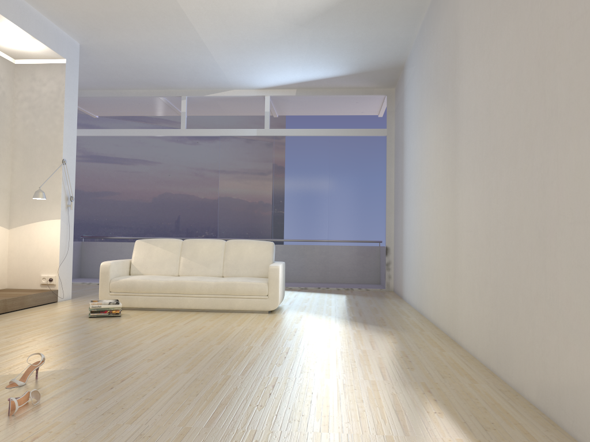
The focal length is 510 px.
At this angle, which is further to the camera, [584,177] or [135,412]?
[135,412]

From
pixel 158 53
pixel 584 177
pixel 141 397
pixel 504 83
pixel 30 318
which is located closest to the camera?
pixel 584 177

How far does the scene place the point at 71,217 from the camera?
7016 mm

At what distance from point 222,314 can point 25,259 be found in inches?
116

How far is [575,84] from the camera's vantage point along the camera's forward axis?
89.1 inches

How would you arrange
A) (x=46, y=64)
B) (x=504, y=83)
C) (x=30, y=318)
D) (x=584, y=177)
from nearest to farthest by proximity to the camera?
(x=584, y=177) < (x=504, y=83) < (x=30, y=318) < (x=46, y=64)

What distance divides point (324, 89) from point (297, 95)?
51 centimetres

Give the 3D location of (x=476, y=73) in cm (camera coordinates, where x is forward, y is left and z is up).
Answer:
(386, -137, 111)

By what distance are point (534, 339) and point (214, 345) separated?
2400mm

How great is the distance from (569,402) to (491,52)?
2.31 meters

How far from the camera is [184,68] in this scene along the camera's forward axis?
26.8ft

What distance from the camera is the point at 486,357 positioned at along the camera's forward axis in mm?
3532

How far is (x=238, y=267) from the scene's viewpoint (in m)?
6.53

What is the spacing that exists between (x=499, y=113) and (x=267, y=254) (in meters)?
3.83

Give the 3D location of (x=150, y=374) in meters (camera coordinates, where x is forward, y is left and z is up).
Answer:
(3.18, 0.90, -0.96)

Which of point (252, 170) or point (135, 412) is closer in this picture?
point (135, 412)

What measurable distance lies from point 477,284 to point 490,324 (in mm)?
381

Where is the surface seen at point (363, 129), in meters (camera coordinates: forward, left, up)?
(9.08, -1.22, 1.62)

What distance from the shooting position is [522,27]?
292cm

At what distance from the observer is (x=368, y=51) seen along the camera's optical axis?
7317mm

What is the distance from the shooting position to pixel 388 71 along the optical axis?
8168 mm

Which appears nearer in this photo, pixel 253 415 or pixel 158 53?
pixel 253 415

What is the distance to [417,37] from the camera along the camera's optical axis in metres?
6.64
